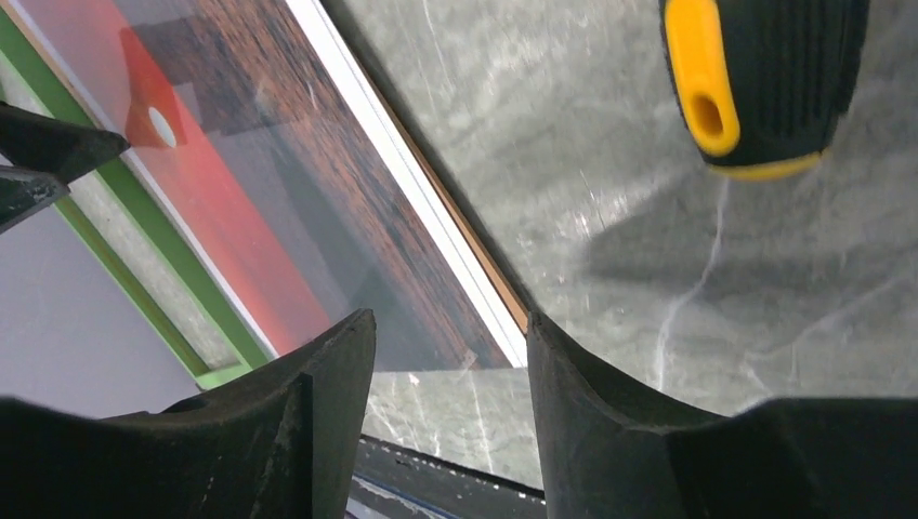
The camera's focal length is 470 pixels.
Question: What's the distance from the claw tips to the black-and-yellow tool handle?
Answer: approximately 105mm

